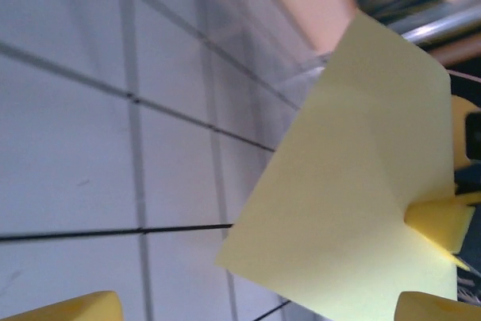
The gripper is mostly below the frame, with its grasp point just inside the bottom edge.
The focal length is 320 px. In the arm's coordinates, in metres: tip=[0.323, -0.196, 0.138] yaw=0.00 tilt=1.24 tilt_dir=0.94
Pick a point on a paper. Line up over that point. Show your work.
Paper: pixel (349, 183)
Going straight down, the gripper lands at: (31, 313)
Error right in the picture ≈ 0.115 m
Error up in the picture ≈ 0.085 m
Picture right, in the arm's axes = (cos(yaw), sin(yaw)) = (cos(0.00), sin(0.00)) = (1.000, 0.000)
Picture up, in the arm's axes = (-sin(yaw), cos(yaw)) = (0.000, 1.000)
Move = error right × picture right + error up × picture up = 0.115 × (1.000, 0.000) + 0.085 × (0.000, 1.000) = (0.115, 0.085) m
Goal = tip + move = (0.323, -0.196) + (0.115, 0.085) = (0.438, -0.111) m
Length of the move = √(0.115² + 0.085²) = 0.143 m
Lined up already (within 0.02 m)? 0.143 ≥ 0.02, so no
